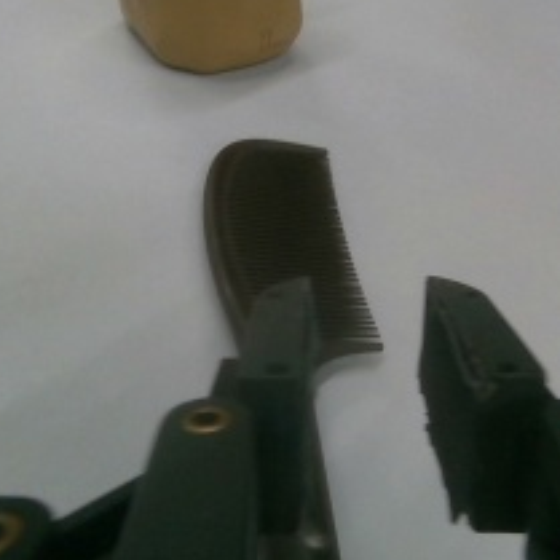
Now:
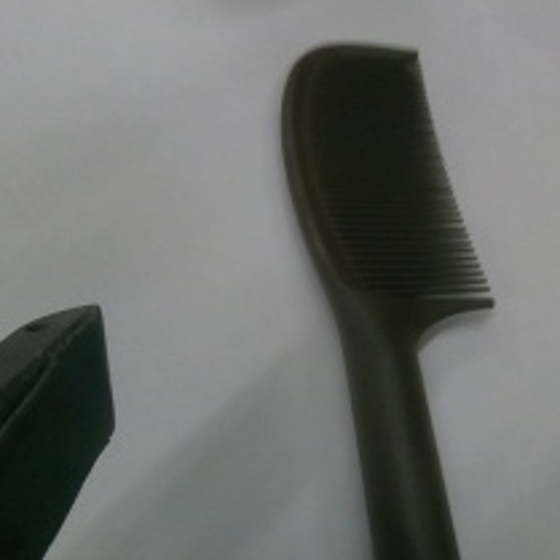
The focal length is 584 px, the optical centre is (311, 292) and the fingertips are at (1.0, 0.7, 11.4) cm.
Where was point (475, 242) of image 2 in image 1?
[369, 299]
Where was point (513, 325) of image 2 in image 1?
[401, 368]
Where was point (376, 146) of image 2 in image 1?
[286, 219]
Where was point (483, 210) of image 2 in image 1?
[379, 276]
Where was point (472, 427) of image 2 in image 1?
[364, 455]
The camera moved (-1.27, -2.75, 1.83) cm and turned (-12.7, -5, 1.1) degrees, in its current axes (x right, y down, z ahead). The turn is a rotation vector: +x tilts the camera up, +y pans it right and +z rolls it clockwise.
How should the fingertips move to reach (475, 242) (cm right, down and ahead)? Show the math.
Same point in image 1: (369, 299)
Lens distortion: small
Corrected for the turn = (369, 299) rotated by (12.7, 5, -1.1) degrees = (422, 165)
Shift in y = 165 - 242 = -77 px
Pixels from centre = 165 - 292 = -127 px
Depth = (focal length · move down - pixels from centre · move ahead) / shift = (584 · (-2.75) - (-127) · 1.83) / (-77) = (-1606 - (-232.41)) / (-77) = -1373.59 / (-77) = 17.8 cm
Right of the camera = (x - centre x) · depth / focal length = (475 - 311) · 17.8 / 584 = 5.0 cm
Down from the camera = (y - centre y) · depth / focal length = (242 - 292) · 17.8 / 584 = -1.5 cm
Offset = (right, down, depth) - fingertips = (5.0, -1.5, 17.8) - (1.0, 0.7, 11.4) = (4.0, -2.2, 6.4) cm
Between the fingers? no
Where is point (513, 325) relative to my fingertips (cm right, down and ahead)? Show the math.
Same point in image 1: (401, 368)
Lens distortion: small
Corrected for the turn = (401, 368) rotated by (12.7, 5, -1.1) degrees = (454, 236)
Shift in y = 236 - 325 = -89 px
Pixels from centre = 236 - 292 = -56 px
Depth = (focal length · move down - pixels from centre · move ahead) / shift = (584 · (-2.75) - (-56) · 1.83) / (-89) = (-1606 - (-102.48)) / (-89) = -1503.52 / (-89) = 16.9 cm
Right of the camera = (x - centre x) · depth / focal length = (513 - 311) · 16.9 / 584 = 5.8 cm
Down from the camera = (y - centre y) · depth / focal length = (325 - 292) · 16.9 / 584 = 1.0 cm
Offset = (right, down, depth) - fingertips = (5.8, 1.0, 16.9) - (1.0, 0.7, 11.4) = (4.8, 0.3, 5.5) cm
Between the fingers? no
